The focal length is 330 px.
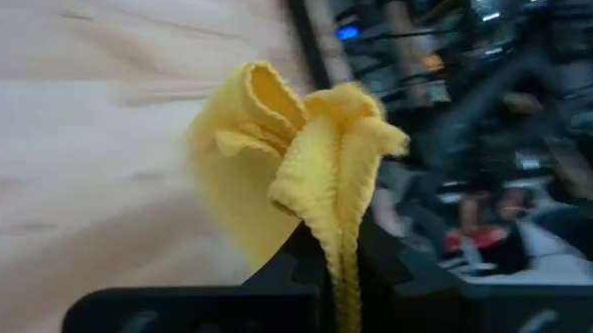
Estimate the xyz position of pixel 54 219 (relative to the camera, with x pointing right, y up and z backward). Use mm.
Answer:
(-135, -30, -181)

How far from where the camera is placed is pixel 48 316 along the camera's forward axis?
16.9cm

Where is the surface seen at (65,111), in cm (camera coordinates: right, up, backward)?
(-14.3, 3.4, -20.0)

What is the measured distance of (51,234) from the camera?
0.179m

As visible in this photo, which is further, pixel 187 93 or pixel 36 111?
pixel 187 93

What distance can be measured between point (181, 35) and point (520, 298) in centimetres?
32.8

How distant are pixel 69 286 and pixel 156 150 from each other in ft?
0.350

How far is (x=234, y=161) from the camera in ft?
0.434

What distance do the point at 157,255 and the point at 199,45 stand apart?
20.4cm

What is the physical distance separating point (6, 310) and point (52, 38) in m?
0.158

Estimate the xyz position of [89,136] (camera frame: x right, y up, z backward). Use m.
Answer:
(-0.133, 0.019, -0.209)

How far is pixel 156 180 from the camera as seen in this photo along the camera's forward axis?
24.3cm

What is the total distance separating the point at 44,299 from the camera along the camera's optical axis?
0.169 meters

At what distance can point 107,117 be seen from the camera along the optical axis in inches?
8.76

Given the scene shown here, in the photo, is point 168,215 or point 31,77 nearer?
point 31,77

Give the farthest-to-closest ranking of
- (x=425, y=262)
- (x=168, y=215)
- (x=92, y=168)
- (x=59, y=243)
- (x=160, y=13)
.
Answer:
(x=160, y=13) → (x=168, y=215) → (x=92, y=168) → (x=59, y=243) → (x=425, y=262)

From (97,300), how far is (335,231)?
0.187 feet

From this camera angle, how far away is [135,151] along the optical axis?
0.768 ft

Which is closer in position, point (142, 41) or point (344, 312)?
point (344, 312)

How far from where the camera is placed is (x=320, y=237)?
7.8 centimetres

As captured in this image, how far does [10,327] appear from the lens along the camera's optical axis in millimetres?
156

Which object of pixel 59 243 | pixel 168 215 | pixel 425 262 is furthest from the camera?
pixel 168 215

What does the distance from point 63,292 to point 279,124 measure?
6.22 inches
